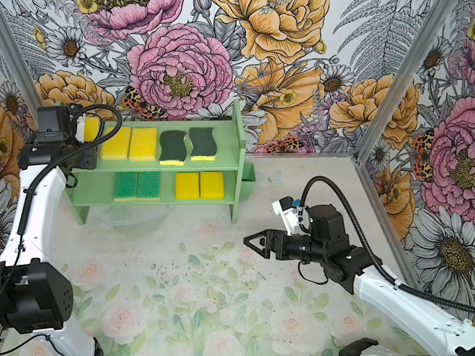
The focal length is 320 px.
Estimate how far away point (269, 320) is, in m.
0.844
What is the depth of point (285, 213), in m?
0.752
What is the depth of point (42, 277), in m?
0.439
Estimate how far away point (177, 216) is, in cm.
106.2
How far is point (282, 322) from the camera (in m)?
0.842
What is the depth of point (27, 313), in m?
0.471
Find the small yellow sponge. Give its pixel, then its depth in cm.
(186, 183), 96.0 cm
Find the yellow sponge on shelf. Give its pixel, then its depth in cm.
(211, 183), 96.2 cm
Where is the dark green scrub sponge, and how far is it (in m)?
(204, 149), 0.846 m
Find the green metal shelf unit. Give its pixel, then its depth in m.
(145, 164), 0.834 m
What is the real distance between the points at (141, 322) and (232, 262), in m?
0.309
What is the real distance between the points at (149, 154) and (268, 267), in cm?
48.6
